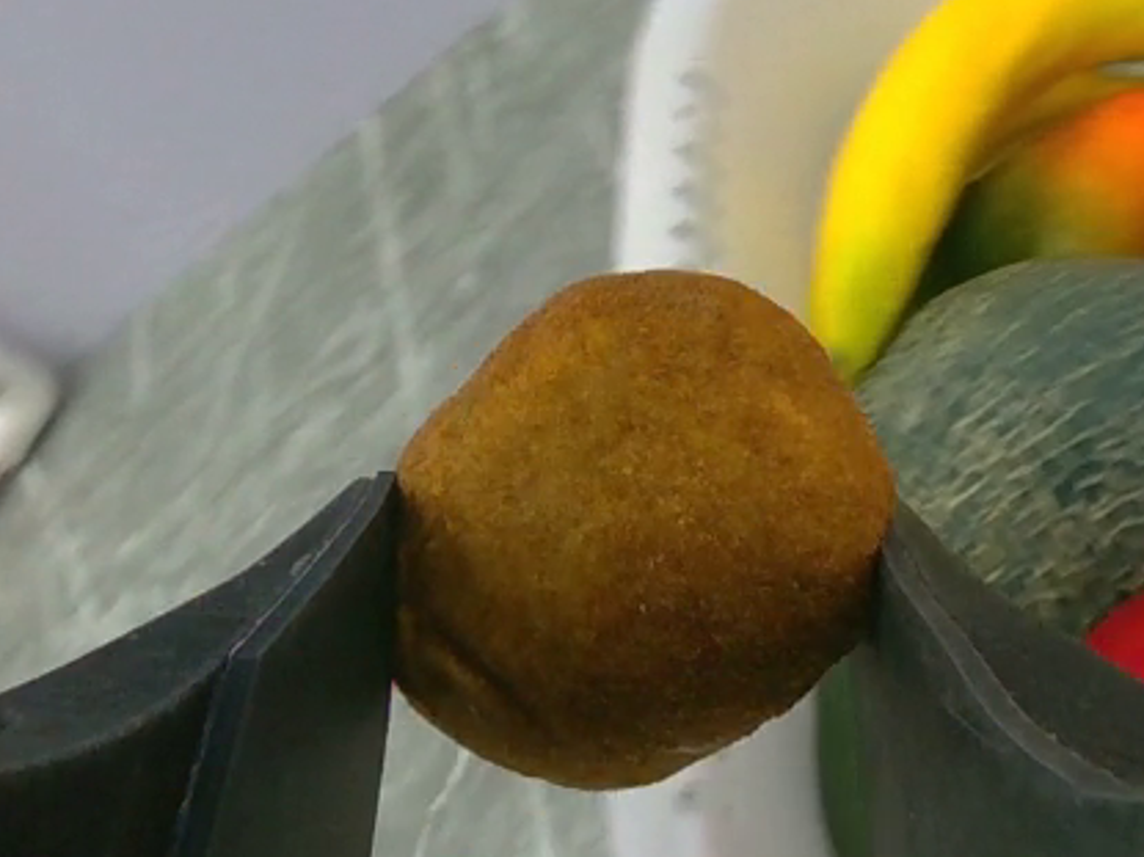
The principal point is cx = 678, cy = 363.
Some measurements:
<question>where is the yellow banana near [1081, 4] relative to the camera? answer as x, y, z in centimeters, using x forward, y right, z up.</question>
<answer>(32.4, 11.0, 9.8)</answer>
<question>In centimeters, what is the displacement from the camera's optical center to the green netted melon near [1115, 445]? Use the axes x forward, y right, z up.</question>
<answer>(24.5, 9.0, -1.7)</answer>
